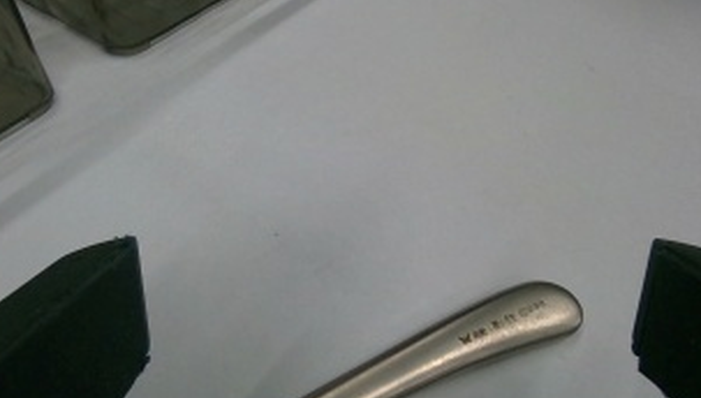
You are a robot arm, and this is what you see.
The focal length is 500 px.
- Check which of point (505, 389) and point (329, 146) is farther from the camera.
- point (329, 146)
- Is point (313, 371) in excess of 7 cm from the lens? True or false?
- true
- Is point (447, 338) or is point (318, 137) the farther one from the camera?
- point (318, 137)
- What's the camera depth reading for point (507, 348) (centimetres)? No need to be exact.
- 14 cm
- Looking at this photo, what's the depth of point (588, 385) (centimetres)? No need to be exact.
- 13 cm
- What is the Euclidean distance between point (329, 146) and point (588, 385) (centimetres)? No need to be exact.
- 11 cm
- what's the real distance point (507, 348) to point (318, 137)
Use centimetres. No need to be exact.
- 10 cm
